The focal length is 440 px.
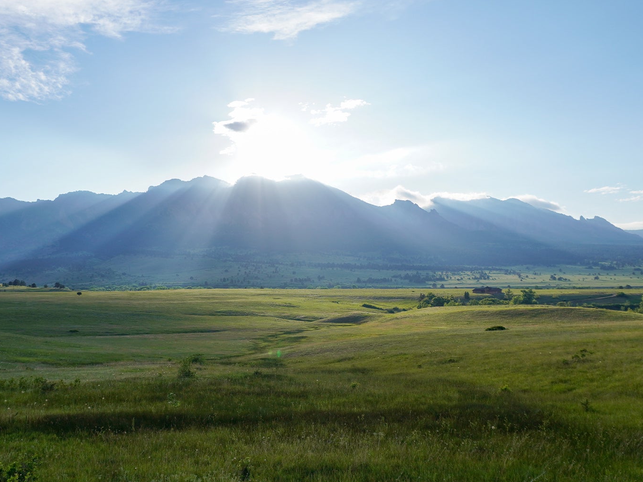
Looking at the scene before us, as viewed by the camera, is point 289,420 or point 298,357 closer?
point 289,420

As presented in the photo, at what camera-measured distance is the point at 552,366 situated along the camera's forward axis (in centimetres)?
2949

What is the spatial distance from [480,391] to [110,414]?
661 inches

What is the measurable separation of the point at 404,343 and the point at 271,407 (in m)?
37.3

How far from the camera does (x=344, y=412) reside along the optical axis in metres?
16.3

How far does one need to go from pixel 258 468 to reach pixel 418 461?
4.06 meters

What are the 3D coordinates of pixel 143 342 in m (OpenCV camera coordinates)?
(-28.42, 16.34, 67.30)

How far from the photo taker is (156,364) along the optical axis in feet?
141

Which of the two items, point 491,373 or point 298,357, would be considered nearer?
point 491,373

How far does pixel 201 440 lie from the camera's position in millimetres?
12529

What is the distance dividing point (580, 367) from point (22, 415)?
94.4ft

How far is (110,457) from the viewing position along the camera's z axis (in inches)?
423

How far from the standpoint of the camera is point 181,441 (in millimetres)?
12388

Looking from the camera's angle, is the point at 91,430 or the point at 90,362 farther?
the point at 90,362

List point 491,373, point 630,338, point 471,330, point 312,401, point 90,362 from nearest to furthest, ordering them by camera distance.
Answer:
point 312,401
point 491,373
point 630,338
point 90,362
point 471,330

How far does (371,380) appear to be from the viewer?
1096 inches

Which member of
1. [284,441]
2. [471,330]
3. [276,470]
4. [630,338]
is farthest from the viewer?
[471,330]

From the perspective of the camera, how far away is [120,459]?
10.7 meters

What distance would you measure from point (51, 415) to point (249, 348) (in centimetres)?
5514

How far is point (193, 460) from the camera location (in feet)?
35.7

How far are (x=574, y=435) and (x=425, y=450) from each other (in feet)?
16.5

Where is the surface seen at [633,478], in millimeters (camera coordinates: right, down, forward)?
(7099, 5522, 11234)

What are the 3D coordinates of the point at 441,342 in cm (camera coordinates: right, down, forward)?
(1278, 1123, 5073)
